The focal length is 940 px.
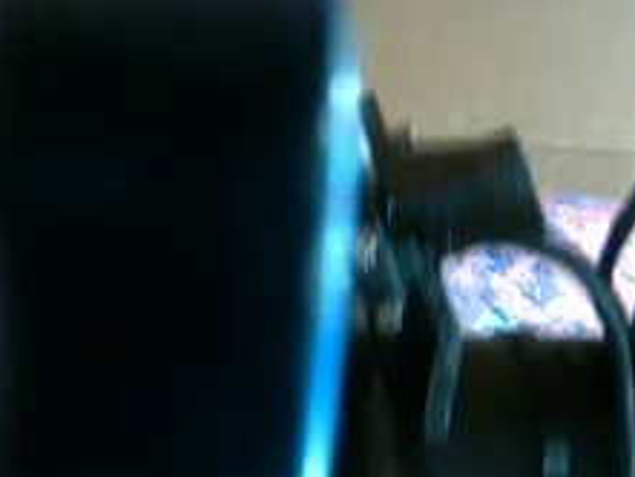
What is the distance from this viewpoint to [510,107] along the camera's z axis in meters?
0.909

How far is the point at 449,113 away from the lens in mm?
913

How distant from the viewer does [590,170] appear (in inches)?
36.90

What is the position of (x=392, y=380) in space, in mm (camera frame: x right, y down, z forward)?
(18, 35, 236)

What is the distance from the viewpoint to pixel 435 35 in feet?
2.871

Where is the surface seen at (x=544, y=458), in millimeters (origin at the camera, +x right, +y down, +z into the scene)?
(56, 56, 247)

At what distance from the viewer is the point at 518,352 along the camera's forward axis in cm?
25.9

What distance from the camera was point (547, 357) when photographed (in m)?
0.258

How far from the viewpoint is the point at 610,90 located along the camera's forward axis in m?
0.893

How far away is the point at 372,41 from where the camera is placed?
0.880m

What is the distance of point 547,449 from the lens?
24.7cm
